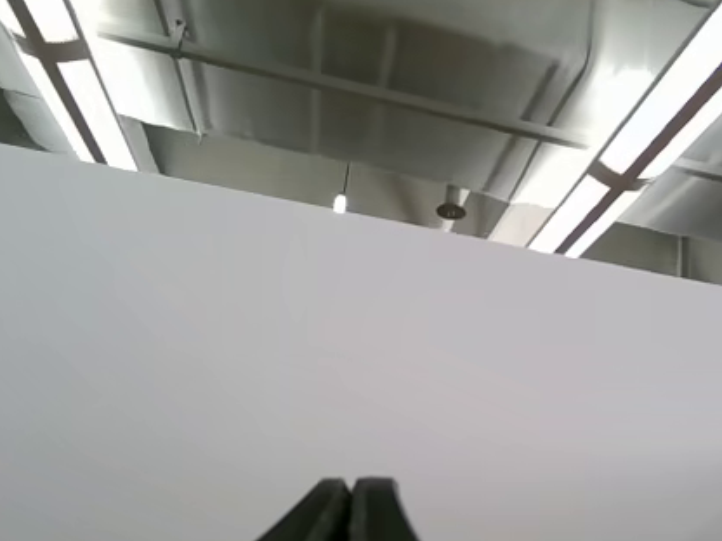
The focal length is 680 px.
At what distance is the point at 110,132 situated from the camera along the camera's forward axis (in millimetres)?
2528

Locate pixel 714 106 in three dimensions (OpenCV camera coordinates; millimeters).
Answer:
(868, -407, 1601)

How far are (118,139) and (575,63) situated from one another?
162.0 cm

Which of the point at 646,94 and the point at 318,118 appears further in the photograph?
the point at 318,118

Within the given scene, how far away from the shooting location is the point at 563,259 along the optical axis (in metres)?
0.61

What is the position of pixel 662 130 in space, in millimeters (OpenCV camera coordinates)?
(792, -370, 1726)

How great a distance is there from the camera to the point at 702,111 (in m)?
1.62

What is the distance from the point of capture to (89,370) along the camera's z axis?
52.8cm

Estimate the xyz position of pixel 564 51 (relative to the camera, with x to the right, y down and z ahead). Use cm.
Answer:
(61.5, -66.2, 202.2)

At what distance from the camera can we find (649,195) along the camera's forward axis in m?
2.45

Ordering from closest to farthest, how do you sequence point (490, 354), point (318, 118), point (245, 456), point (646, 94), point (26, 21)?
point (245, 456), point (490, 354), point (646, 94), point (26, 21), point (318, 118)

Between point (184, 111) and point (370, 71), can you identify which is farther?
point (184, 111)

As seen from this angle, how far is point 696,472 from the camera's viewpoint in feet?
1.75

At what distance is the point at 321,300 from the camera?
57.5cm

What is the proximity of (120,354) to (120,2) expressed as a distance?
2034mm

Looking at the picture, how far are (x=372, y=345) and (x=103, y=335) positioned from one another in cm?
21.1

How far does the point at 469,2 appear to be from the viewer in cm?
204.9

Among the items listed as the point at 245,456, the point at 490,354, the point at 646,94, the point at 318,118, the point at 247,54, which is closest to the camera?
the point at 245,456

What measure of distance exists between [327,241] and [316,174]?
295.3 cm

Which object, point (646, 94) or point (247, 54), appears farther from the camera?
point (247, 54)

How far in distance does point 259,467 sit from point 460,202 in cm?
260.0

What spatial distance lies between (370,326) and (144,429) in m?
0.19

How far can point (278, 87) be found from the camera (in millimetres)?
2448
